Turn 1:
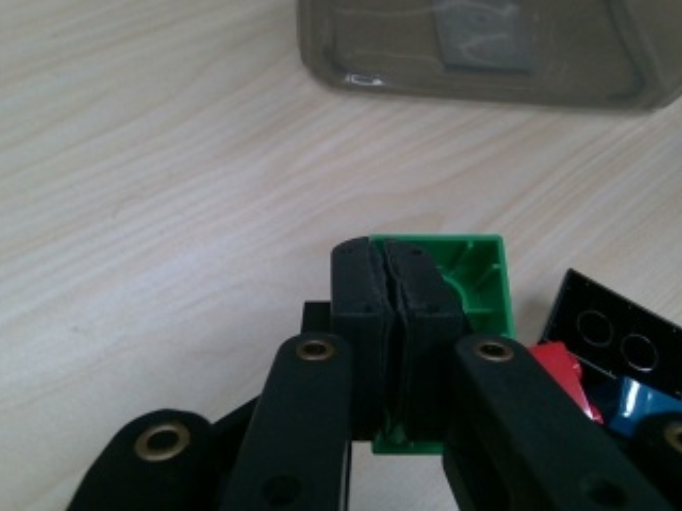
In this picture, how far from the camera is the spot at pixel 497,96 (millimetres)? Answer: 229
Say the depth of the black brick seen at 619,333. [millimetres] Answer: 162
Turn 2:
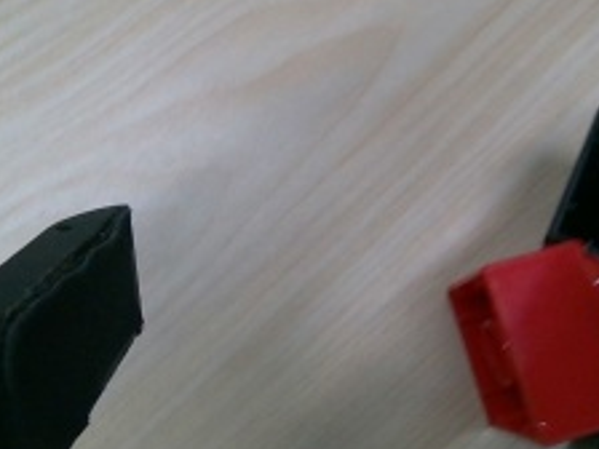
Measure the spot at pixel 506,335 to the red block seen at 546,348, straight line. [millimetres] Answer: 7
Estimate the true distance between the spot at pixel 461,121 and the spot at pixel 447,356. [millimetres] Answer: 57
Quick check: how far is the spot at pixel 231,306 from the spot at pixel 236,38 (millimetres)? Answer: 68
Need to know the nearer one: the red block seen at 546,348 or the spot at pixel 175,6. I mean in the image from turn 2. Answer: red block seen at 546,348
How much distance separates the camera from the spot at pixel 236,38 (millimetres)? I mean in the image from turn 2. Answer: 149
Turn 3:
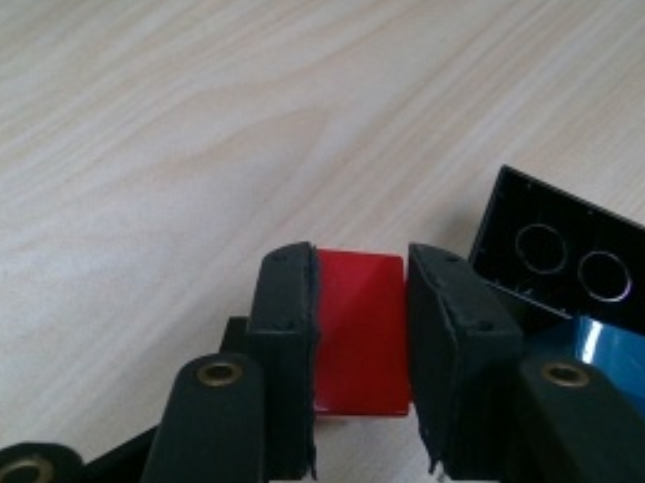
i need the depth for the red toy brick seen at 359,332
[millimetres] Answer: 105
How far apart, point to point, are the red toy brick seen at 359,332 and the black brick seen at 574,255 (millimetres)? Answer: 60
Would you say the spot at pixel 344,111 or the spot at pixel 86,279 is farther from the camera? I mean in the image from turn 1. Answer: spot at pixel 344,111
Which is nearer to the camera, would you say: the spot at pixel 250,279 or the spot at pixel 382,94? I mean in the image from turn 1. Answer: spot at pixel 250,279
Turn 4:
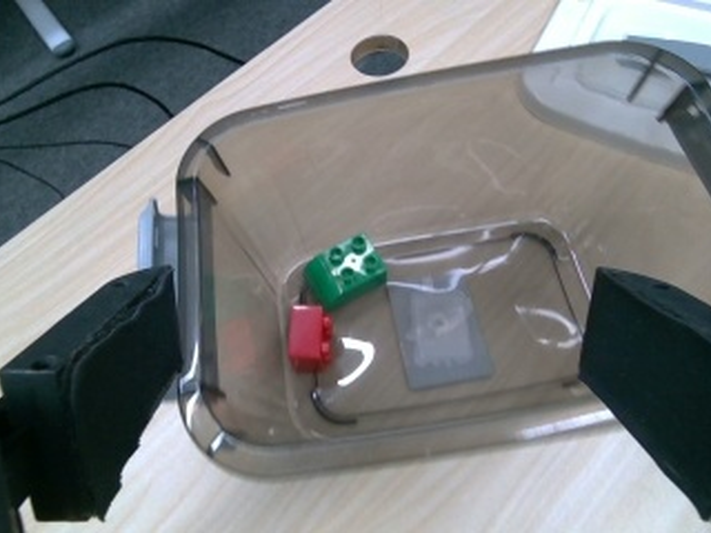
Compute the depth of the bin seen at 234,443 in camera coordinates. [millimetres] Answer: 165
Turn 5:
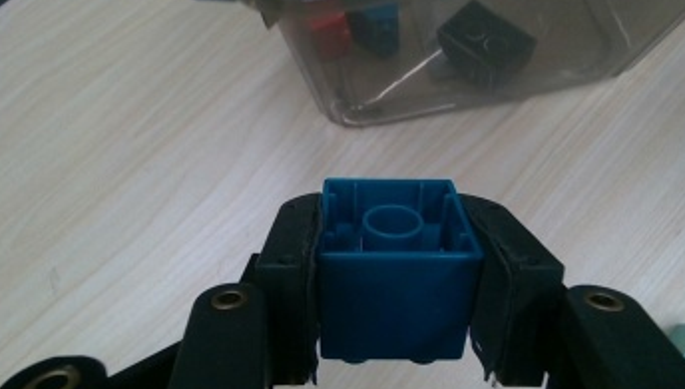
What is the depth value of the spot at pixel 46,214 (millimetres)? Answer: 276
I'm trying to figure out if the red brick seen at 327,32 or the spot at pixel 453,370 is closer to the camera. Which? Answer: red brick seen at 327,32
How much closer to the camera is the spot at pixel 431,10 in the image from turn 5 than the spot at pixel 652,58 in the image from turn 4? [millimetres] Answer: 51
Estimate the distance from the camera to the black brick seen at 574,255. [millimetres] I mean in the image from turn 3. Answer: 131
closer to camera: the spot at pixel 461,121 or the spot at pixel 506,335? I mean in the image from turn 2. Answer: spot at pixel 506,335
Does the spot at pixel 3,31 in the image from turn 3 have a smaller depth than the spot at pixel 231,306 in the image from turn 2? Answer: no
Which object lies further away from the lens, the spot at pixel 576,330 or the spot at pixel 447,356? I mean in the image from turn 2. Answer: spot at pixel 447,356
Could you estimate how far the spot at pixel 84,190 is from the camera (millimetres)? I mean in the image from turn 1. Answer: 188
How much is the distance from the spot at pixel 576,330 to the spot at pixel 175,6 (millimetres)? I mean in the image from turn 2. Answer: 123
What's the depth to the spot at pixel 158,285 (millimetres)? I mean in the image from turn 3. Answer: 138
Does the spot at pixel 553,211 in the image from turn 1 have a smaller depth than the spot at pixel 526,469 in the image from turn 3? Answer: no
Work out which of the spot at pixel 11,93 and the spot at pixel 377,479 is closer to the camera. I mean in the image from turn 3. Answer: spot at pixel 377,479
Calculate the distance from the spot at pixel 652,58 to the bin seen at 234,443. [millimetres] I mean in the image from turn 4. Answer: 239
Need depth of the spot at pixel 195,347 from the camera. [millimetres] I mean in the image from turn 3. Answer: 134
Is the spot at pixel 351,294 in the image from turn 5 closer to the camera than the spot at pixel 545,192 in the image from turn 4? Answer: yes
